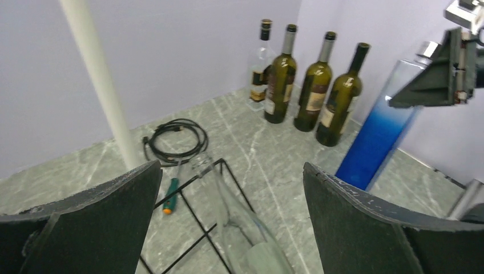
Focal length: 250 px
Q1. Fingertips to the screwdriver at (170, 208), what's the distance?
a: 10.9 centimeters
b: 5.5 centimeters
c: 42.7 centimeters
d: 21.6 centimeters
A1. c

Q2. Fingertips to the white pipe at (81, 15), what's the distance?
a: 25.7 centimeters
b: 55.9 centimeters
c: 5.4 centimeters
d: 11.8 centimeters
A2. a

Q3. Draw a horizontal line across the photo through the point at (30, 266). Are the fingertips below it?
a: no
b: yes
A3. a

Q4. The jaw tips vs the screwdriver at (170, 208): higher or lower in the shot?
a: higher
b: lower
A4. a

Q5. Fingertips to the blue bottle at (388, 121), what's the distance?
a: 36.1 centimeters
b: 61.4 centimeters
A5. a

